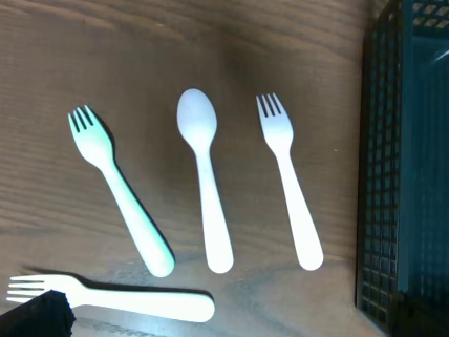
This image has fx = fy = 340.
From the hand's current position, the fork at (276, 124) is to the right.
Aligning the claw with the spoon at (196, 116) in the tool frame takes 2.5 cm left and 0.0 cm up.
Ignoring sideways offset, the fork at (276, 124) is ahead of the fingertips along the tool axis by 22.3 cm.
Projected onto the approach axis, the distance from the fingertips to the spoon at (196, 116) comes to 21.9 cm.
